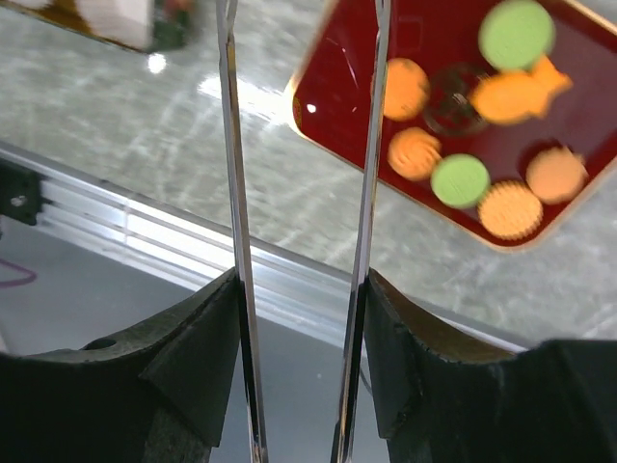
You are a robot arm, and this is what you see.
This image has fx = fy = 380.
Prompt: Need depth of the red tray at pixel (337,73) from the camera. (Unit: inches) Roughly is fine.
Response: The camera is 12 inches from the red tray at pixel (337,73).

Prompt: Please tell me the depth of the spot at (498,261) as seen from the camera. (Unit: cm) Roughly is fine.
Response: Roughly 35 centimetres from the viewpoint.

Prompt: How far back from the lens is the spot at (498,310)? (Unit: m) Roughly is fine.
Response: It's 0.37 metres away.

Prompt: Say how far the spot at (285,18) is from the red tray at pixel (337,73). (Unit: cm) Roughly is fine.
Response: roughly 6 centimetres

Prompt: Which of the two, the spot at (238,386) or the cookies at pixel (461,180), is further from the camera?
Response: The spot at (238,386) sits farther back.

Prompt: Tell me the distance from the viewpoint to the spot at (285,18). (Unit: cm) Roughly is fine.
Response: 29 centimetres or so.

